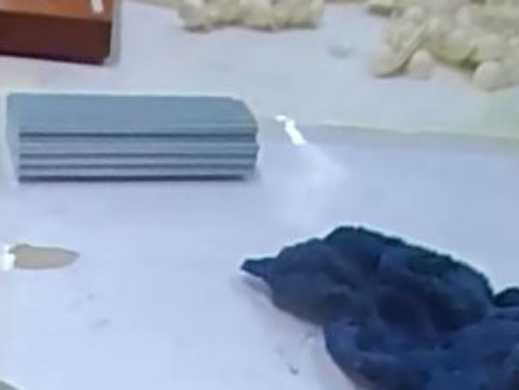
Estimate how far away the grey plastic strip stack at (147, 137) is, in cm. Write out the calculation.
Opposite edges: (6, 137), (256, 137)
Actual span ≈ 12.2 cm
Span in the image = 256 - 6 = 250 px
Focal length ≈ 990 px
Depth = focal length · actual span / span in the image = 990 · 12.2 / 250 = 48.3 cm
